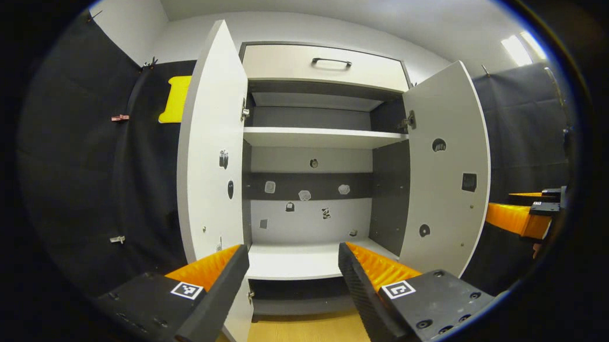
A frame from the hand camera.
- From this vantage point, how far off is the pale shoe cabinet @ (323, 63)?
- The camera is 45 cm from the pale shoe cabinet @ (323, 63).
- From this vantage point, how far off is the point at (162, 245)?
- The camera is 69 cm from the point at (162, 245).
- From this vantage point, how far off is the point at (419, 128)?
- The camera is 43 cm from the point at (419, 128).
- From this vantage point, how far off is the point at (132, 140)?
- The camera is 64 cm from the point at (132, 140).
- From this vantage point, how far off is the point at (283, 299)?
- The camera is 48 cm from the point at (283, 299).
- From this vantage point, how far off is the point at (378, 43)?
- The camera is 104 cm from the point at (378, 43).
